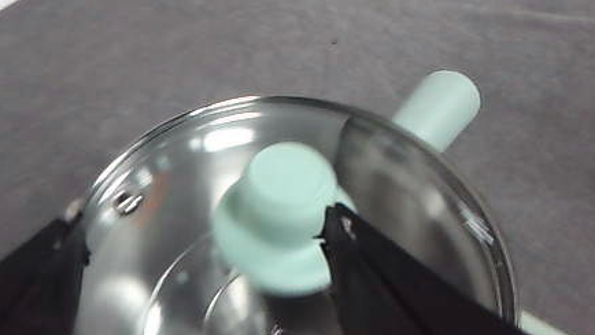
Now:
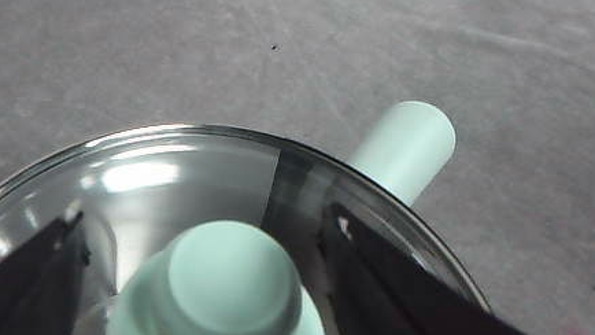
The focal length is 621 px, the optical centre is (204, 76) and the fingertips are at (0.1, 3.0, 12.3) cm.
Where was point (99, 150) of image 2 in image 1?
[201, 116]
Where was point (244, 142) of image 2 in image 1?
[305, 107]
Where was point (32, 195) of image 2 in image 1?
[163, 145]
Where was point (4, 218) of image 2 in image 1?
[146, 159]
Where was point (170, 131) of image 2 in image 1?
[248, 105]
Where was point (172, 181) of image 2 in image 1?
[253, 141]
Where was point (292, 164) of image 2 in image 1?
[341, 122]
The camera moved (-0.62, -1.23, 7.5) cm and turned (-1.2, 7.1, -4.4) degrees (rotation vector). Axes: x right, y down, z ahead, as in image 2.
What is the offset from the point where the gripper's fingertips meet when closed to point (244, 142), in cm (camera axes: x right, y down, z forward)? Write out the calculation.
Same point in image 1: (305, 107)
Lens distortion: small
Without the rotation = (305, 107) rotated by (1.2, -7.1, 4.4) degrees = (225, 98)
Shift in y = 98 - 142 = -44 px
Pixels from centre = 98 - 76 = 22 px
Depth = (focal length * move down - pixels from centre * move ahead) / shift = (621 * (-1.23) - 22 * 7.5) / (-44) = (-763.83 - 165) / (-44) = -928.83 / (-44) = 21.1 cm
Right of the camera = (x - centre x) * depth / focal length = (244 - 204) * 21.1 / 621 = 1.4 cm
Down from the camera = (y - centre y) * depth / focal length = (142 - 76) * 21.1 / 621 = 2.2 cm
Offset = (right, down, depth) - fingertips = (1.4, 2.2, 21.1) - (0.1, 3.0, 12.3) = (1.3, -0.8, 8.8) cm
Between the fingers? no
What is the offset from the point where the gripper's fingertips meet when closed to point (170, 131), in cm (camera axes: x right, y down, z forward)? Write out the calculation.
Same point in image 1: (248, 105)
Lens distortion: small
Without the rotation = (248, 105) rotated by (1.2, -7.1, 4.4) degrees = (169, 92)
Shift in y = 92 - 131 = -39 px
Pixels from centre = 92 - 76 = 16 px
Depth = (focal length * move down - pixels from centre * move ahead) / shift = (621 * (-1.23) - 16 * 7.5) / (-39) = (-763.83 - 120) / (-39) = -883.83 / (-39) = 22.7 cm
Right of the camera = (x - centre x) * depth / focal length = (170 - 204) * 22.7 / 621 = -1.2 cm
Down from the camera = (y - centre y) * depth / focal length = (131 - 76) * 22.7 / 621 = 2.0 cm
Offset = (right, down, depth) - fingertips = (-1.2, 2.0, 22.7) - (0.1, 3.0, 12.3) = (-1.3, -1.0, 10.4) cm
Between the fingers? no
